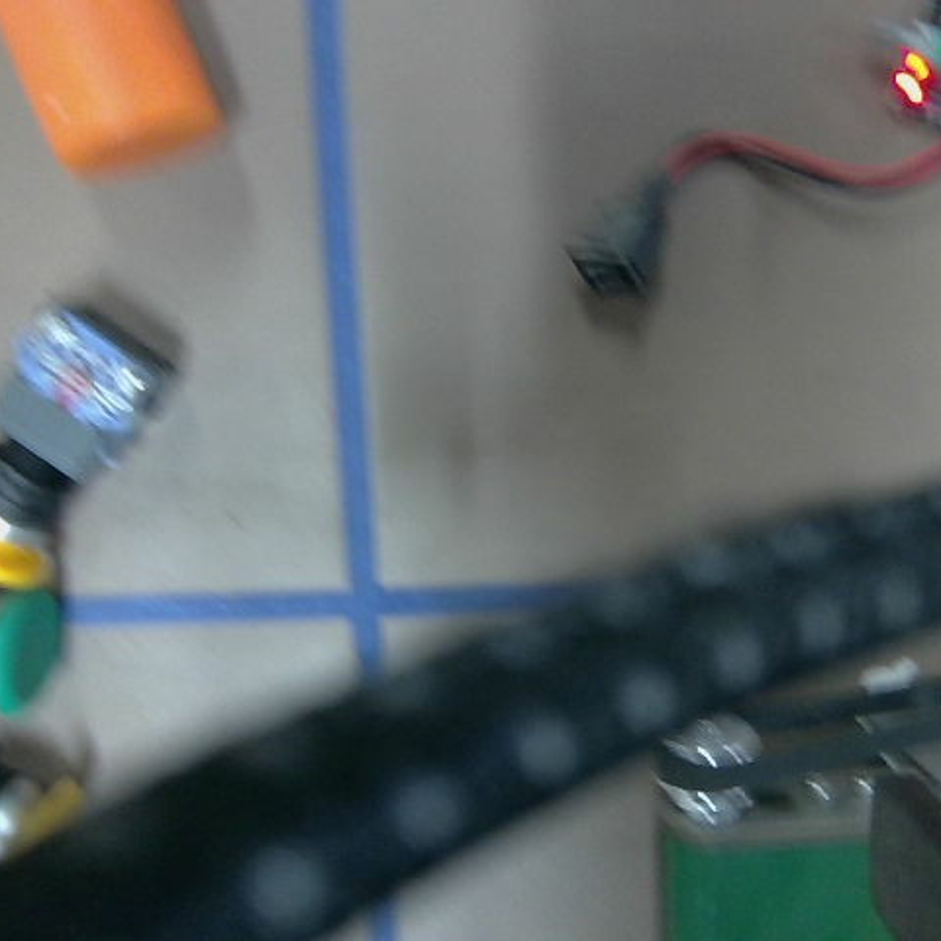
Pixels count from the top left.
Q: Is the green button near <20, 655> neither left of the centre nor in the exact middle of the photo?
Options: no | yes
A: no
Q: Would pushing the green button near <20, 655> toward the gripper mean moving it leftward in the camera's view?
Options: yes | no
A: no
